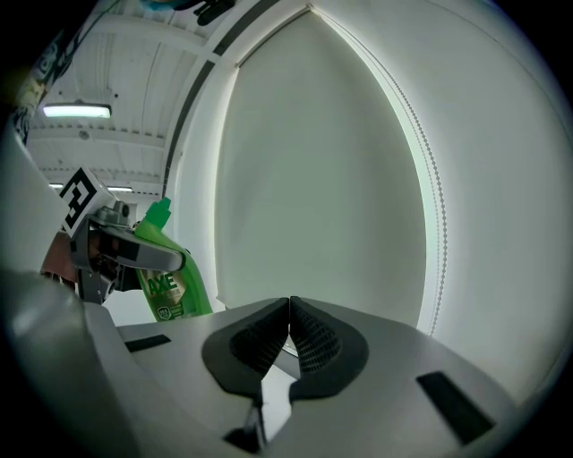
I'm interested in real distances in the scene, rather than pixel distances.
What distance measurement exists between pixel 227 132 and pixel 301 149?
23.33 inches

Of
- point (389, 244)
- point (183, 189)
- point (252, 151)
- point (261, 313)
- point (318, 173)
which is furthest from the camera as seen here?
point (183, 189)

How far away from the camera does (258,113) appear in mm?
441

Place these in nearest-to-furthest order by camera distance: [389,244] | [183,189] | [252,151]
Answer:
[389,244]
[252,151]
[183,189]

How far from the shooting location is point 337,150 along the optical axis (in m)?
0.245

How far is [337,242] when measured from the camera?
0.810ft

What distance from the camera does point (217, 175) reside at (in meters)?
0.674

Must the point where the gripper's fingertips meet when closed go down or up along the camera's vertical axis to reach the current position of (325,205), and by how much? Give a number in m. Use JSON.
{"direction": "up", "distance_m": 0.100}

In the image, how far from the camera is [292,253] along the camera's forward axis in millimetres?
318

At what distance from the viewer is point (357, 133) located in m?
0.216

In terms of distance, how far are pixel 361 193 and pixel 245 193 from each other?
37.2 centimetres

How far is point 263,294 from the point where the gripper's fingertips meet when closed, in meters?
0.327

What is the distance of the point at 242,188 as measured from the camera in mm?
476

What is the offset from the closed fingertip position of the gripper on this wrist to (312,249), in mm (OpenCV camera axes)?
(59, -9, 177)

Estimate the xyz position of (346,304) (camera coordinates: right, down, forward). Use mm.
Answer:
(112, 147, 229)

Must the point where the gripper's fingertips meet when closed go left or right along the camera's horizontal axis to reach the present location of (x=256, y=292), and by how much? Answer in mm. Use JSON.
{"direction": "left", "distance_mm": 95}

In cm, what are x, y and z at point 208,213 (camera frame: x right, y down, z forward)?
(-43.2, -8.3, 67.4)

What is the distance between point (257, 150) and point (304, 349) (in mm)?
510

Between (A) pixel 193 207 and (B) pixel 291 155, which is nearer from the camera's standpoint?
(B) pixel 291 155

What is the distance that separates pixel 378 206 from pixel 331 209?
86mm

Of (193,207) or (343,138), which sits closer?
(343,138)

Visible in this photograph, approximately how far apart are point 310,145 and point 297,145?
0.039 metres

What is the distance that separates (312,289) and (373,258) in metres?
0.143

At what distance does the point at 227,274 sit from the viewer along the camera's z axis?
554mm

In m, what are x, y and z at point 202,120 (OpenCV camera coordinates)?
(-0.535, -0.684, 0.635)

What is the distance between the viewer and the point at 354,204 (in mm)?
226
